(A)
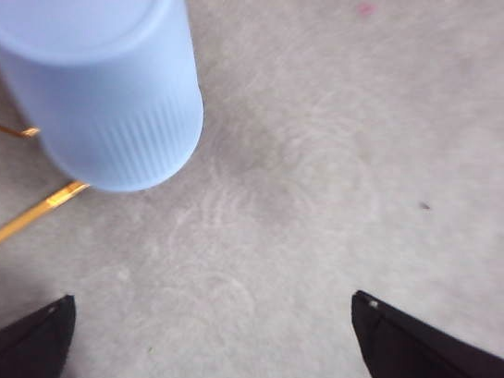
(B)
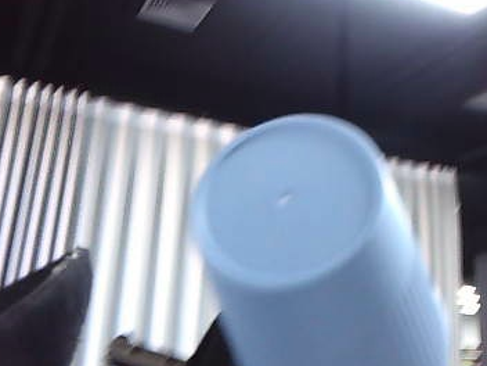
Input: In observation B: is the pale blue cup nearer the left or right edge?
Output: right
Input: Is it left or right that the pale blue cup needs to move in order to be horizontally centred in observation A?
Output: right
